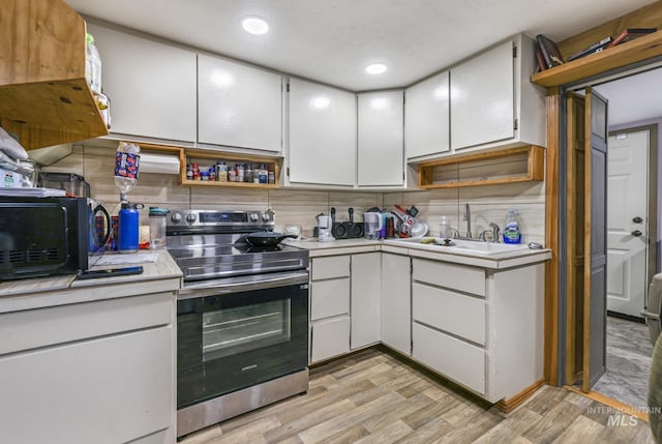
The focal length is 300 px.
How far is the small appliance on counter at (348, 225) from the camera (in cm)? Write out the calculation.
Edge pixels: (332, 223), (363, 223)
Actual span ≈ 29.3 cm
Span in pixels = 363 − 332 = 31 px
Distance = focal length × actual span / span in pixels = 300 × 29.3 / 31 = 283.5 cm
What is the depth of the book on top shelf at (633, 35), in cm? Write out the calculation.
Edge pixels: (609, 45), (657, 29)
Actual span ≈ 25.7 cm
Span in pixels = √((657 − 609)² + (45 − 29)²) = 51 px
Distance = focal length × actual span / span in pixels = 300 × 25.7 / 51 = 151.2 cm
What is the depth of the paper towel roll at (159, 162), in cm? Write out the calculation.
Edge pixels: (139, 162), (179, 165)
Actual span ≈ 25.7 cm
Span in pixels = √((179 − 139)² + (165 − 162)²) = 40 px
Distance = focal length × actual span / span in pixels = 300 × 25.7 / 40 = 192.8 cm
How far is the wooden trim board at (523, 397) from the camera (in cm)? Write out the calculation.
Edge pixels: (496, 410), (545, 384)
Actual span ≈ 32.8 cm
Span in pixels = √((545 − 496)² + (410 − 384)²) = 55 px
Distance = focal length × actual span / span in pixels = 300 × 32.8 / 55 = 178.9 cm
